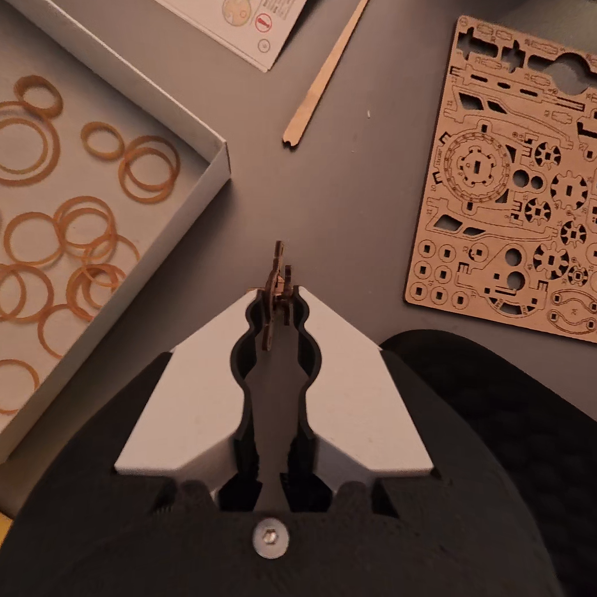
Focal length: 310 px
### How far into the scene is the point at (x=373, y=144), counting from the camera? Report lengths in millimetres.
About 185 millimeters

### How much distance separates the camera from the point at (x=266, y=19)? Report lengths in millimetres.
About 177 millimeters

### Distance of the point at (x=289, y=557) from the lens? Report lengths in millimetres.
About 45 millimeters

